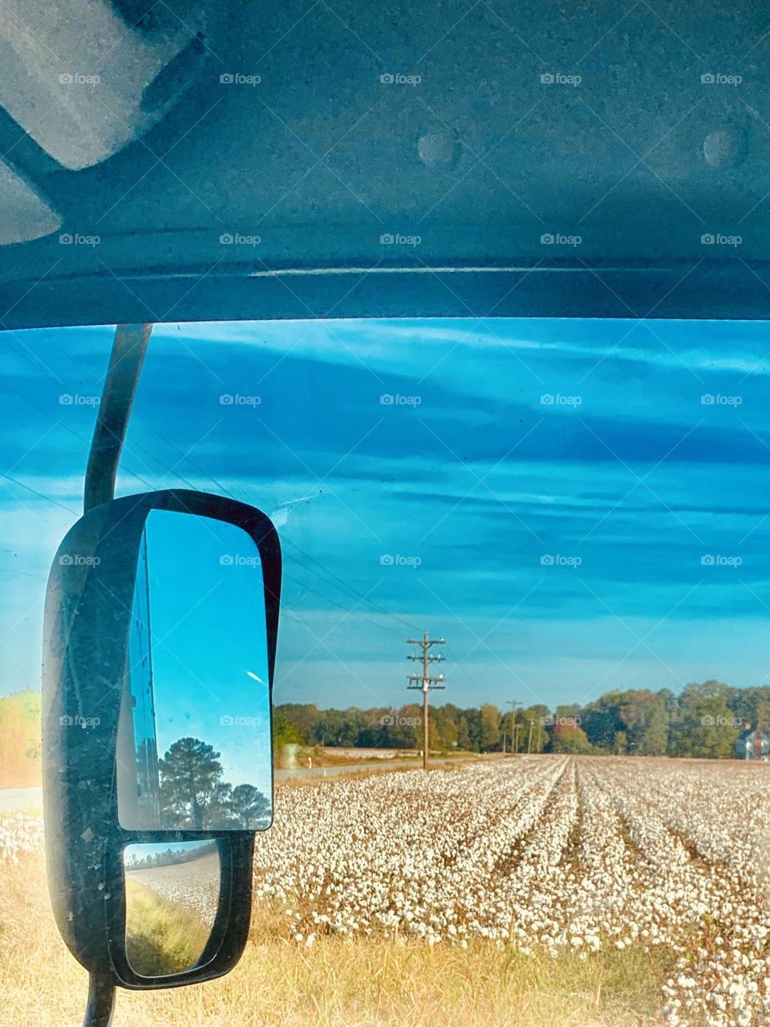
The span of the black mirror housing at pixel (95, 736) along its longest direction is 46 cm.
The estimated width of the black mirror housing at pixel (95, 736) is 22 cm.
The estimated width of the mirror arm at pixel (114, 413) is 3 cm.
